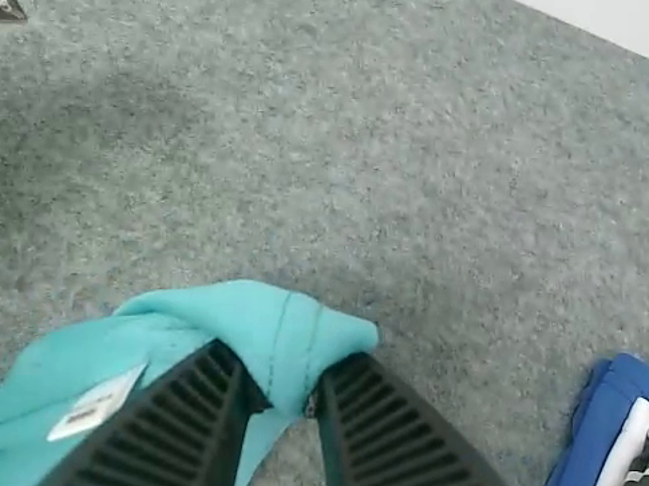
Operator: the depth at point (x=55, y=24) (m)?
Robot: It's about 0.297 meters away.
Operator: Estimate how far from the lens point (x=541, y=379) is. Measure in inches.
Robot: Somewhere near 11.8 inches.
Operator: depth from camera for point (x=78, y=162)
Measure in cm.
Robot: It's roughly 27.6 centimeters from the lens.
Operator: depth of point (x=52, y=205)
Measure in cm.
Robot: I'd estimate 26.6 centimeters.
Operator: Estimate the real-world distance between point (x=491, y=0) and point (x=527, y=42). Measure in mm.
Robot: I'd say 37 millimeters.
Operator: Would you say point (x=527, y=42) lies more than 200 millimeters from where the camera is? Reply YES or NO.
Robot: YES
